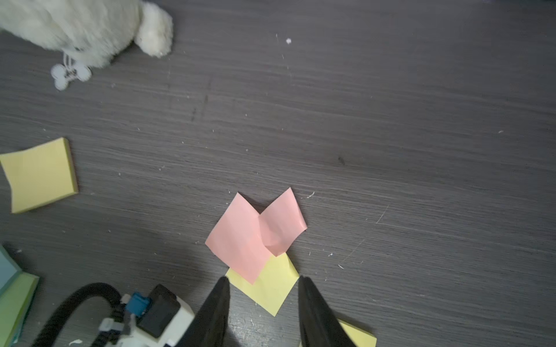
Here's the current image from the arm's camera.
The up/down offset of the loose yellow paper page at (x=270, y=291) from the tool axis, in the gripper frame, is 5 in down.
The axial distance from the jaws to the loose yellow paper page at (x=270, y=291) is 4 in.
